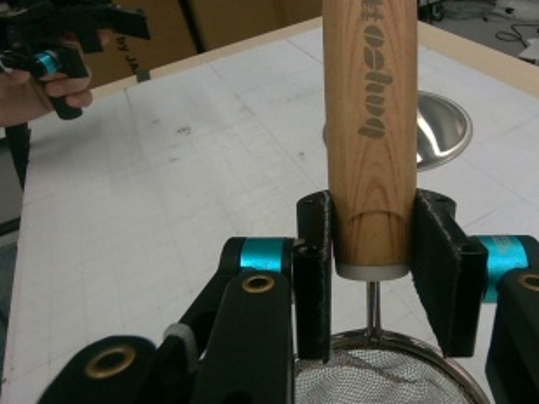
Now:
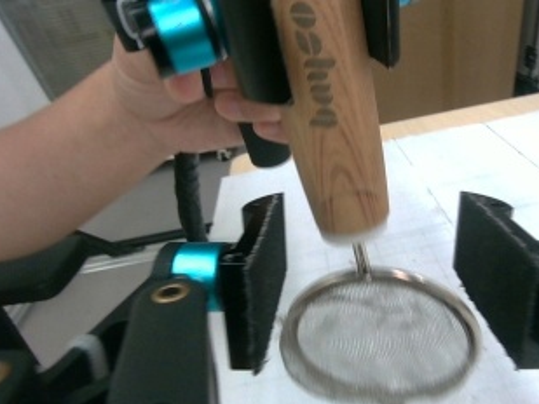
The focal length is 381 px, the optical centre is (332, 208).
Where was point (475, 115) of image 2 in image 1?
[282, 34]
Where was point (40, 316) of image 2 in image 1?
out of view
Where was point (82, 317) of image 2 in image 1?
out of view
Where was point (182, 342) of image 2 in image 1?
on the gripper
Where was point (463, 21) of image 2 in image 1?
out of view
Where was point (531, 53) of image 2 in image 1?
out of view
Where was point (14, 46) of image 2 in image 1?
out of view
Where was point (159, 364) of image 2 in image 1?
on the gripper
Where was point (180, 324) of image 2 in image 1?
on the gripper
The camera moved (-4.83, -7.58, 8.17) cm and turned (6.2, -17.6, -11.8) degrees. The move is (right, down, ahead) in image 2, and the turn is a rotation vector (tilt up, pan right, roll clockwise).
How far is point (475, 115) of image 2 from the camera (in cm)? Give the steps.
Match in image 1: (282, 34)
Lens distortion: small
With the camera's turn undone = (282, 34) rotated by (-6.2, 17.6, 11.8) degrees = (431, 84)
Shift in x = 431 - 475 = -44 px
Pixels from centre = 431 - 332 = 99 px
Depth = (focal length * move right - pixels from centre * move ahead) / shift = (381 * (-4.83) - 99 * 8.17) / (-44) = (-1840.23 - 808.83) / (-44) = -2649.06 / (-44) = 60.2 cm
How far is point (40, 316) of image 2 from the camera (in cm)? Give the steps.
Match in image 1: out of view, so can't triangulate
Estimated depth: about 127.4 cm
